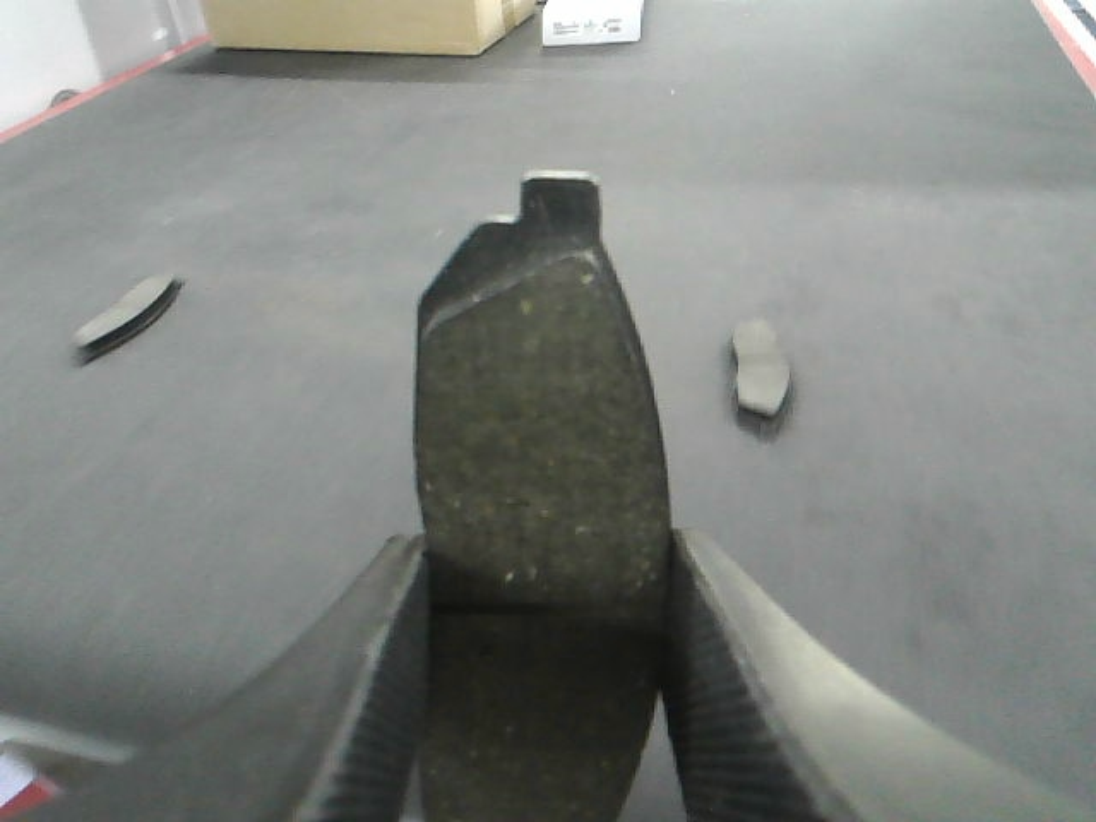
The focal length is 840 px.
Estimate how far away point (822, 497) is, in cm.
46.9
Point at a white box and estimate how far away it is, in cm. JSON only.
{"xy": [579, 26], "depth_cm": 122.7}
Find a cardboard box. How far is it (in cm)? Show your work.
Position in the image: (394, 33)
Endpoints: (209, 27), (512, 27)
Size in the image = 512 - 209 = 303 px
True size: about 47.8 cm
Distance from the camera = focal length * true size / size in the image = 840 * 47.8 / 303 = 132.5 cm
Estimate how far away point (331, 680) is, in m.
0.09
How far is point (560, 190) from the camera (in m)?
0.12
